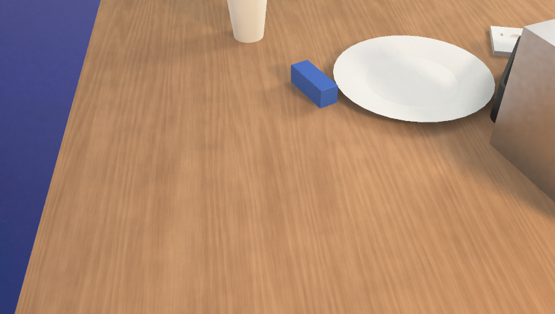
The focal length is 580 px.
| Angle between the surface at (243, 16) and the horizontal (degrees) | 83 degrees |
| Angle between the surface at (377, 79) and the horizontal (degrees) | 0 degrees |
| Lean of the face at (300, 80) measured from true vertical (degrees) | 0 degrees |
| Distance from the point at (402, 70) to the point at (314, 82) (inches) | 6.9 inches |
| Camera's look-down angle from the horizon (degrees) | 41 degrees |
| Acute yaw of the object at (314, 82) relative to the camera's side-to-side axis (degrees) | 60 degrees |
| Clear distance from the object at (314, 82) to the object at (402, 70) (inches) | 0.4 inches |
